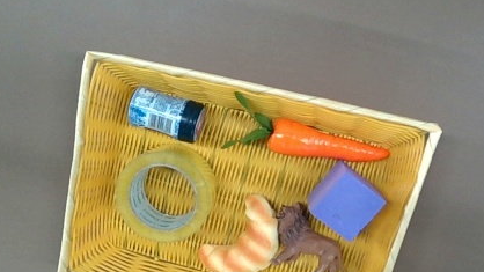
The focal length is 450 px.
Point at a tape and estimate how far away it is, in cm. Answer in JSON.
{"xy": [149, 223], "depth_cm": 53.7}
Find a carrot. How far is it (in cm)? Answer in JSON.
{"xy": [288, 137], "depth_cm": 51.5}
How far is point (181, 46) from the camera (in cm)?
54.0
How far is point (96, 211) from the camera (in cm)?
56.6
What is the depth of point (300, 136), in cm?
51.7
